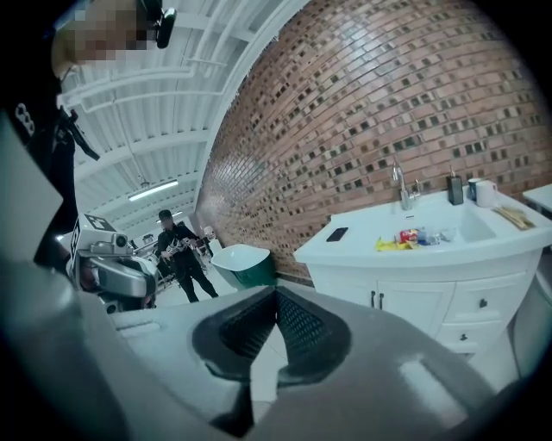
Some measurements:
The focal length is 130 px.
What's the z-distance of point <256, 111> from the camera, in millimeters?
1026 millimeters
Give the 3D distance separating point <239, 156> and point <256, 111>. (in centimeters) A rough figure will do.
59 centimeters
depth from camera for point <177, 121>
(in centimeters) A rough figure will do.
143 centimeters
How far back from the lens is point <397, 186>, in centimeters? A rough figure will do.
57 centimeters
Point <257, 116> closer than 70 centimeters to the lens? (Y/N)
N
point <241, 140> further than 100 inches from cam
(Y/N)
N
